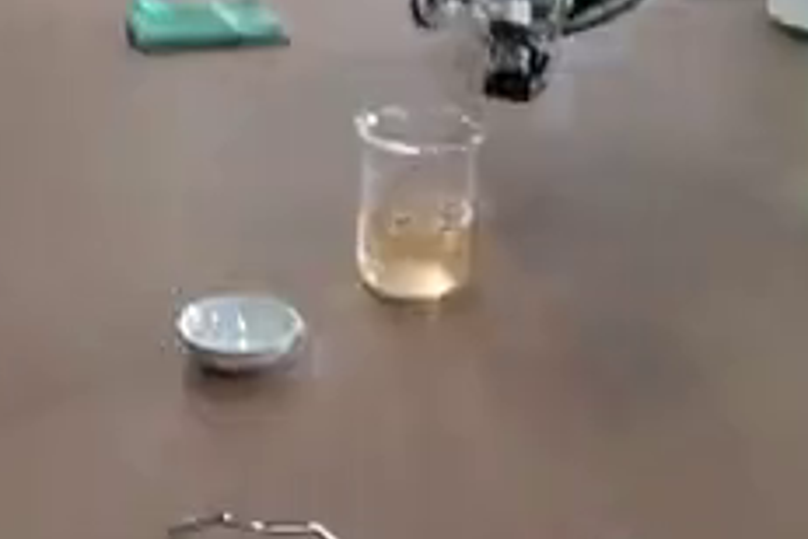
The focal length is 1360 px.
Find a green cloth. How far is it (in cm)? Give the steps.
Location: (162, 22)
Edges: (127, 19), (278, 19)
Size in pixels = 278 − 127 = 151 px
Actual size ≈ 14.3 cm
Depth = focal length × actual size ÷ size in pixels = 1360 × 14.3 ÷ 151 = 128.8 cm
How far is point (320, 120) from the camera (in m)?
1.081
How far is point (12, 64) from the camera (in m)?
1.212
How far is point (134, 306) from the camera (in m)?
0.805
